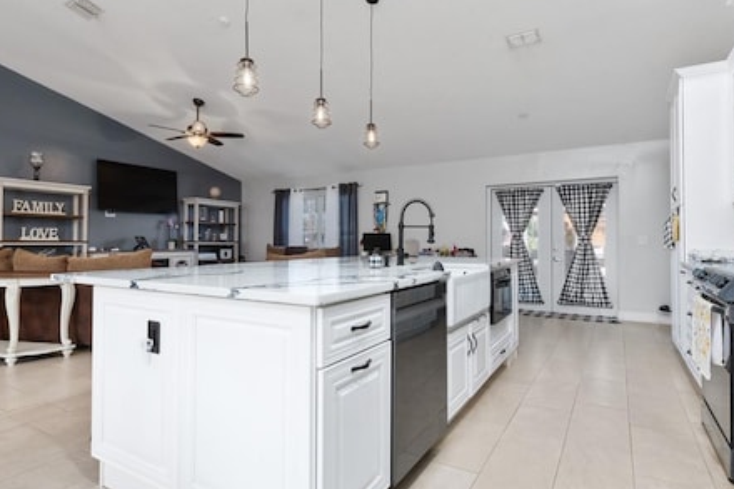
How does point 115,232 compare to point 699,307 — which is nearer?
point 699,307

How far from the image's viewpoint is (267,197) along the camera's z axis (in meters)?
8.95

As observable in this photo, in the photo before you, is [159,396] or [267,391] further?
[159,396]

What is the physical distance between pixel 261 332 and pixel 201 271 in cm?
82

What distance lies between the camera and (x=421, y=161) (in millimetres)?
7041

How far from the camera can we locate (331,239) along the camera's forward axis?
8.21 metres

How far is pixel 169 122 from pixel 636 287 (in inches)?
295

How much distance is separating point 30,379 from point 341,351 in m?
3.10

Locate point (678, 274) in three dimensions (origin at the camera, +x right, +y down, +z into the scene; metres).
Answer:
(2.71, 0.27, 3.71)

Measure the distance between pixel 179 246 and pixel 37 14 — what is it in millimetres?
4388

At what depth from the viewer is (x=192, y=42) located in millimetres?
4545

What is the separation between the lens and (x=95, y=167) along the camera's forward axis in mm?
6861

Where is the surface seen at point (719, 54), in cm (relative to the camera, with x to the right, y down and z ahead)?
(314, -169, 381)

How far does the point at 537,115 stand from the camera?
522 centimetres

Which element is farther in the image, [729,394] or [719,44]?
[719,44]

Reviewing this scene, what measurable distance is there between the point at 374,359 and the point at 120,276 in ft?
3.64

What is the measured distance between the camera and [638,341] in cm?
453

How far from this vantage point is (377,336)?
1.52 metres

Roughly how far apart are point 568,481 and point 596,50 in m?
3.74

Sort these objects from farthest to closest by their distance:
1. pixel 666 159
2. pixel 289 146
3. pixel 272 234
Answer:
pixel 272 234
pixel 289 146
pixel 666 159

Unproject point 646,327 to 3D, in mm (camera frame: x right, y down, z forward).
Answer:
(3453, 1038, 5260)

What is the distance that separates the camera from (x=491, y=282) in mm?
2919

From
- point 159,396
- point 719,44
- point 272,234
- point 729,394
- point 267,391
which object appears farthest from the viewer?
point 272,234
